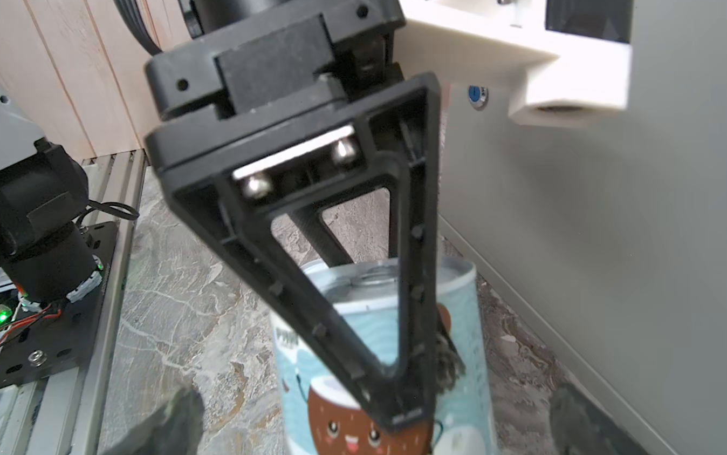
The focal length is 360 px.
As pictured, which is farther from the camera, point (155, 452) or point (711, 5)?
point (711, 5)

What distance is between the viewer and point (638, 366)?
247 mm

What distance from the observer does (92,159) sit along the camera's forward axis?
0.615m

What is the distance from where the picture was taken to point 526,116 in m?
0.129

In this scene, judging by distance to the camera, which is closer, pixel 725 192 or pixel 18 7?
pixel 725 192

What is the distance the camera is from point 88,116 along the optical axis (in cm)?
59.1

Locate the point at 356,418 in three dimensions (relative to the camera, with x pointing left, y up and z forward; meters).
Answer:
(0.002, -0.047, 0.100)

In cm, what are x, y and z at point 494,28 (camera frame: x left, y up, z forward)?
(-4.1, 5.8, 10.7)

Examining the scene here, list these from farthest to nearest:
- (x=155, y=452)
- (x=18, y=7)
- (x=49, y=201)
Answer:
1. (x=18, y=7)
2. (x=49, y=201)
3. (x=155, y=452)

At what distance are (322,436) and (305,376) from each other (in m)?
0.016

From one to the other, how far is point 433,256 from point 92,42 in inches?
26.68

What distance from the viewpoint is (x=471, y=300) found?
111 mm

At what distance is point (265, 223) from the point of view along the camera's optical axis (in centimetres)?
8.6

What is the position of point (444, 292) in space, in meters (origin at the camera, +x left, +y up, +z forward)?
(-0.023, -0.017, 0.102)

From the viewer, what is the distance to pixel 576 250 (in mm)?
267

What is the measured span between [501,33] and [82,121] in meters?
0.707

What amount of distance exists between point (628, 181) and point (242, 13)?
0.230 meters

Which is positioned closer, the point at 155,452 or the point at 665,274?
the point at 155,452

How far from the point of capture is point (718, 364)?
0.201m

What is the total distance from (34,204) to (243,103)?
0.321 metres

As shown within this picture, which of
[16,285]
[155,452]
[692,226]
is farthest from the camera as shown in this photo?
[16,285]

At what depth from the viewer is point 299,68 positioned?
3.22 inches

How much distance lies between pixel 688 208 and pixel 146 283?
0.460 metres
